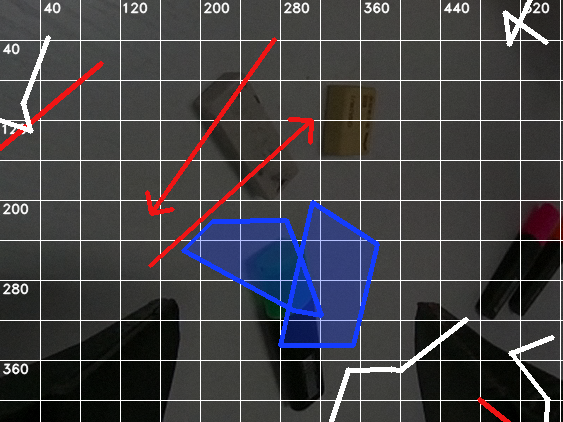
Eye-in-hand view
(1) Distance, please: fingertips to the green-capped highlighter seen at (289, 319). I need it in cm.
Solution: 12.4 centimeters.
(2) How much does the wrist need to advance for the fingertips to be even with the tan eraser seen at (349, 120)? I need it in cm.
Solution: 13.2 centimeters.
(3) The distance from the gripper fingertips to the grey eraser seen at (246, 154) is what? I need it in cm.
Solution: 9.9 centimeters.
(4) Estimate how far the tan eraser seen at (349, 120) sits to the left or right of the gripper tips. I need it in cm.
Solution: Right by 2.1 centimeters.
